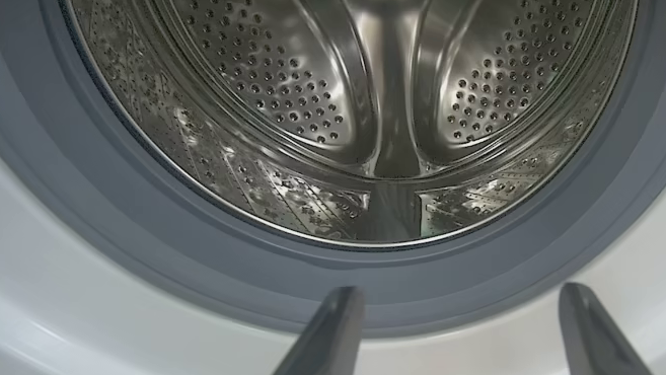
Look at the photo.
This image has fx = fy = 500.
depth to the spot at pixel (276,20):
0.588 metres
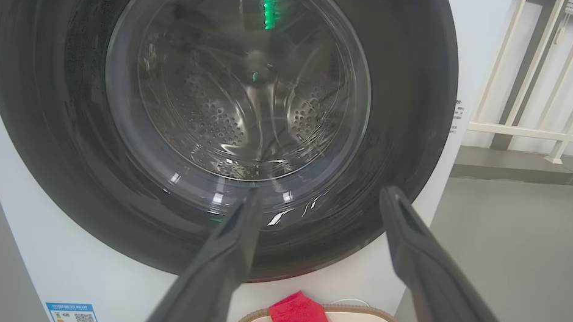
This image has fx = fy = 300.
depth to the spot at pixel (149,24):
0.341 metres
